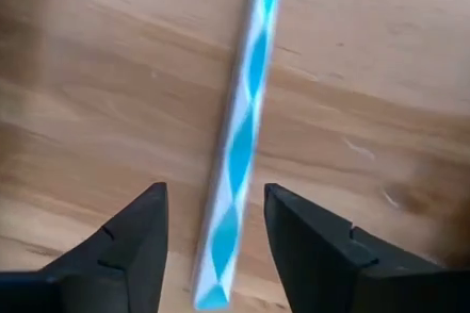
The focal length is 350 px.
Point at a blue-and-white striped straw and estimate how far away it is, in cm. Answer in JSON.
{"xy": [238, 136], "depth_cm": 12.9}
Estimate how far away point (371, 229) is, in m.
0.149
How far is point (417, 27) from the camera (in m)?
0.115
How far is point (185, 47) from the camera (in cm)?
12.0
